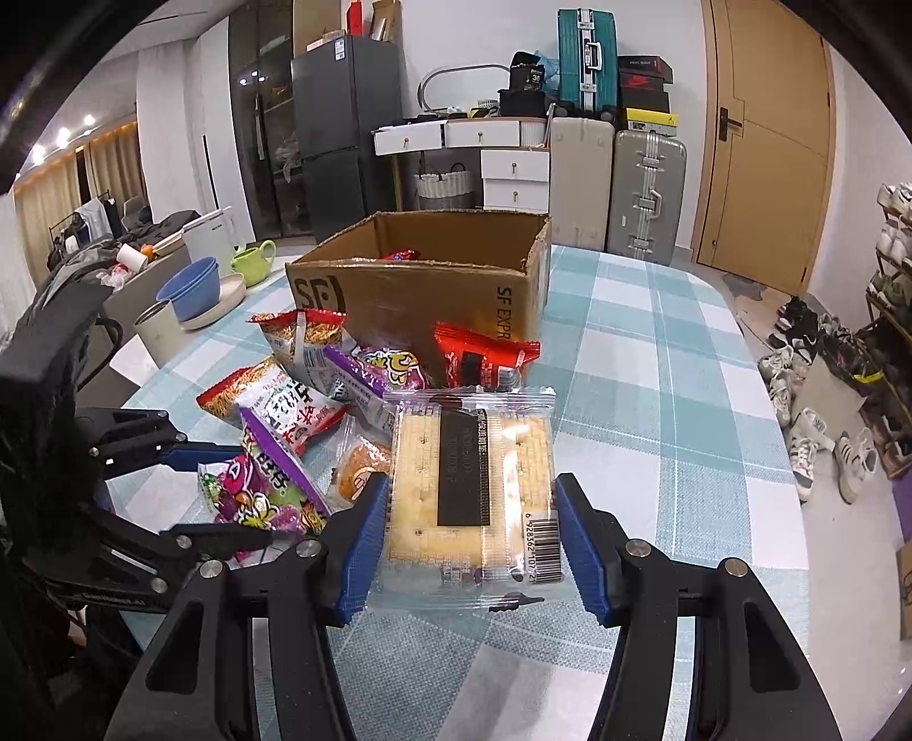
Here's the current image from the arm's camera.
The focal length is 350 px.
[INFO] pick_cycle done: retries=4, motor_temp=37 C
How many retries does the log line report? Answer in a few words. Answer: 4 retries
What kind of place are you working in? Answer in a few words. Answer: A room in a home
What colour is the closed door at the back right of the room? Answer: The door is a light wood brown.
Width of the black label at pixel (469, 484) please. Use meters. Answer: 0.017
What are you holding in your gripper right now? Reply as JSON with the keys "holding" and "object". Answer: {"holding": true, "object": "clear plastic packet of pale yellow biscuits or crackers"}
